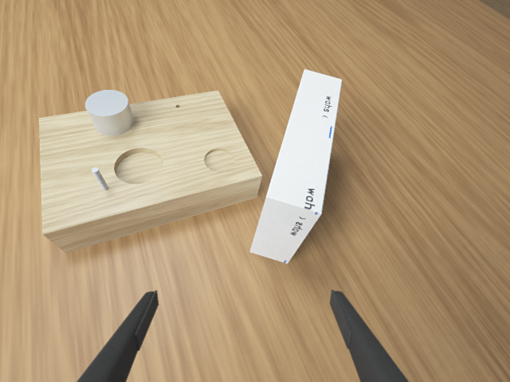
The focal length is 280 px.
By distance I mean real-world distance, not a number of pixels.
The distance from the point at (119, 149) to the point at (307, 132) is 7 in.
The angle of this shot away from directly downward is 34°.
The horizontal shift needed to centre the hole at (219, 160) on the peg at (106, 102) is 5 in.
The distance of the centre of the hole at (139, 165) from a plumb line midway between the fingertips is 7 in.
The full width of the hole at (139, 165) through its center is 2 in.
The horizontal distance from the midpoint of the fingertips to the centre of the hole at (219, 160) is 6 in.
